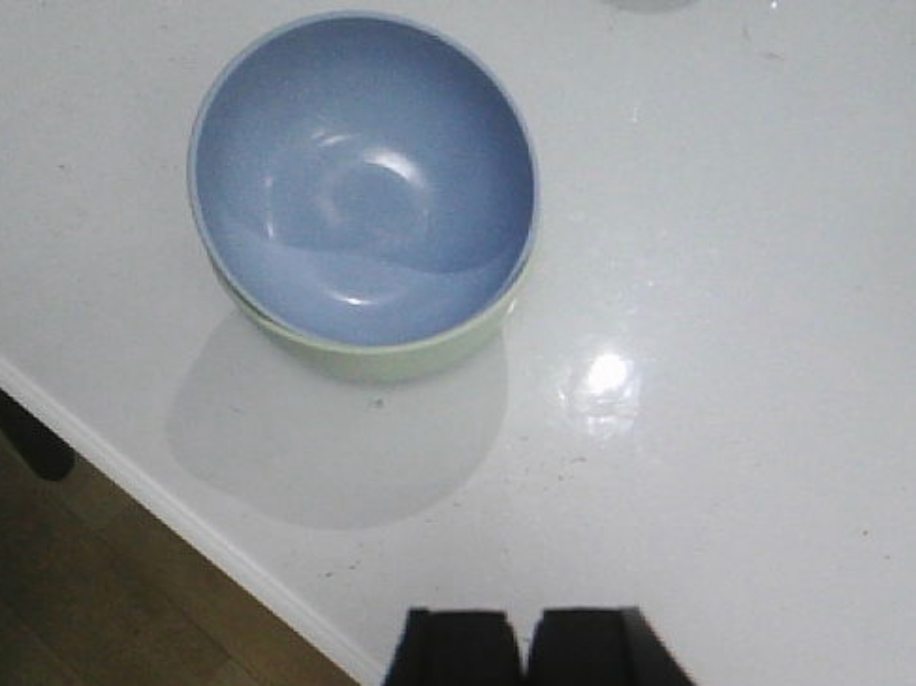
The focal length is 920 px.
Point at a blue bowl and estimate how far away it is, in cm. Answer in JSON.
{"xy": [363, 162], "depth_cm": 41.5}
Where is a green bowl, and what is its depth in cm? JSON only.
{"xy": [390, 350], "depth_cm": 34.7}
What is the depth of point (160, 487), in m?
0.378
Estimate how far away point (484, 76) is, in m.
0.374
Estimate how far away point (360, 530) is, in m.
0.373
